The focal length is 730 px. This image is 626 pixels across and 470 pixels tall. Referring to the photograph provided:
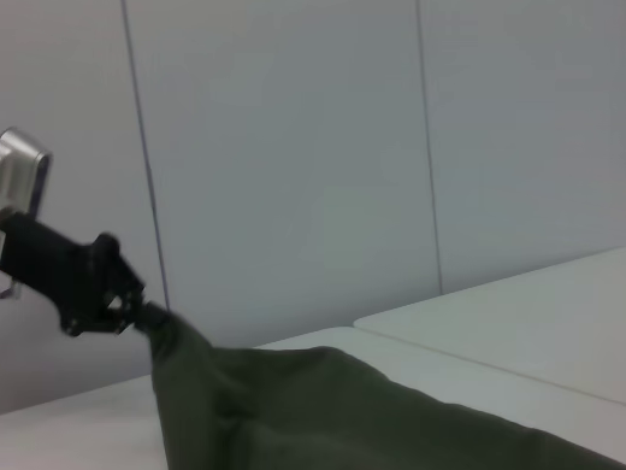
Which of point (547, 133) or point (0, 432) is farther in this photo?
point (547, 133)

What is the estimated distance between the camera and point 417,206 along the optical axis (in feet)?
3.351

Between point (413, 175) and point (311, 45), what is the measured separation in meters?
0.229

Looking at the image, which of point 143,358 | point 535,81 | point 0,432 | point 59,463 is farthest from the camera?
point 535,81

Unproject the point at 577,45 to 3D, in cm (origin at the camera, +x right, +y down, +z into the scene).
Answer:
(40.0, -28.7, 110.0)

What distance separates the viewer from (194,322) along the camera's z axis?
0.902 metres

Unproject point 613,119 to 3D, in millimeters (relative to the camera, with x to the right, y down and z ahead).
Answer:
(475, -182, 1148)

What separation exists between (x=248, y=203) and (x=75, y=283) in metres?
0.323

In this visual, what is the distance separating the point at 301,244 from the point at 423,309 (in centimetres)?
18.3

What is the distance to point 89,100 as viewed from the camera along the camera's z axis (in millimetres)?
828

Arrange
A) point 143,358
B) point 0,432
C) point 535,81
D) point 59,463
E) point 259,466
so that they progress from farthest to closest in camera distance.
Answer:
point 535,81 → point 143,358 → point 0,432 → point 59,463 → point 259,466

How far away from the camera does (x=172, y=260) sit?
887 millimetres

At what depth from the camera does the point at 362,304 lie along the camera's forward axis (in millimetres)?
1002

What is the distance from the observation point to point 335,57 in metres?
0.944

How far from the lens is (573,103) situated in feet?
3.649

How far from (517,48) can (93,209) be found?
0.635 metres

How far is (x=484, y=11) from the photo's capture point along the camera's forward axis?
3.369 feet

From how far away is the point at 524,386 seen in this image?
2.075ft

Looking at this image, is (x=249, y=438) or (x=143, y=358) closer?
(x=249, y=438)

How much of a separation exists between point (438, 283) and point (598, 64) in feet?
1.406

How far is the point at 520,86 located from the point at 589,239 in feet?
0.915

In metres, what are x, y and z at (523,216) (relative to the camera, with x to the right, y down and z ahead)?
(0.319, -0.028, 1.100)
